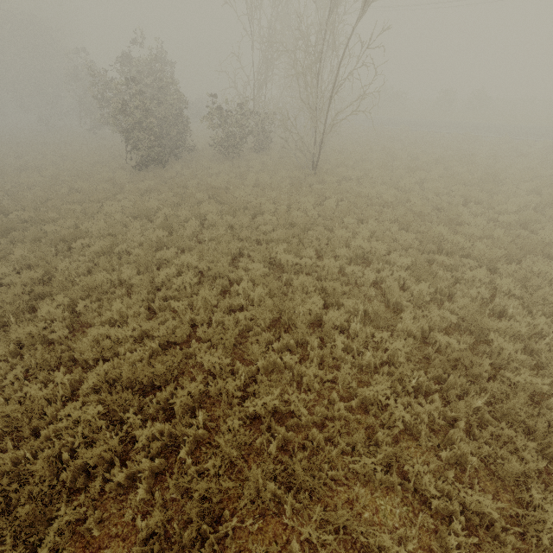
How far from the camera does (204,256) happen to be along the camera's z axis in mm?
8664

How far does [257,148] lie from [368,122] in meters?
17.7

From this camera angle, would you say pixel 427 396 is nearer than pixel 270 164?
Yes

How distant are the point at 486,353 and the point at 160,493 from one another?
6372 mm

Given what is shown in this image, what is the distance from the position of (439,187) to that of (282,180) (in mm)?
7673

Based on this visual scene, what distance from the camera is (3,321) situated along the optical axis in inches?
267

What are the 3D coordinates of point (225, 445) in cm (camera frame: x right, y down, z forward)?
(-74, 249, 407)

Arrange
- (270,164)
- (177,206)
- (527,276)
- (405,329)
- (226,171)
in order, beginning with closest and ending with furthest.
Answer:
(405,329)
(527,276)
(177,206)
(226,171)
(270,164)

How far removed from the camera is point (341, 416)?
4691 mm

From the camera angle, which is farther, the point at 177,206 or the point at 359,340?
the point at 177,206

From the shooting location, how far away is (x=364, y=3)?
1073 cm

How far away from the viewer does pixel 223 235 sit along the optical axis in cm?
984

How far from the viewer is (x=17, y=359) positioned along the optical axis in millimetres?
5863

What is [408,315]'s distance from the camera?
20.6 ft

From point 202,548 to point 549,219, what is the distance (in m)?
13.8

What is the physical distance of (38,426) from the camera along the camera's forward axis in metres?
4.53

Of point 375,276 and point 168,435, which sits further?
point 375,276

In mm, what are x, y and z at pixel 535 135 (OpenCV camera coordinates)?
(20196, -11025, 21578)

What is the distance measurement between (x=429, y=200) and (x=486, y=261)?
4.62 metres

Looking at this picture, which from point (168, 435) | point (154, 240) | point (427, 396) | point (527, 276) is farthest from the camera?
point (154, 240)

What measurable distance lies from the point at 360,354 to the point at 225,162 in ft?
53.2

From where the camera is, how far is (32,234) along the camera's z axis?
10031 millimetres
